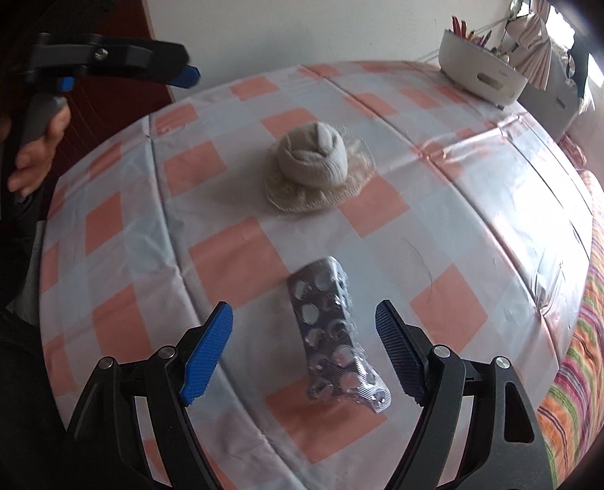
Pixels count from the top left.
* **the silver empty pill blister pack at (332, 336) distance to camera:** 0.12 metres
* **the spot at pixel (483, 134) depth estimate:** 0.24 metres
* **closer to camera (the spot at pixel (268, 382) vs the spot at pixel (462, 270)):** The spot at pixel (268, 382)
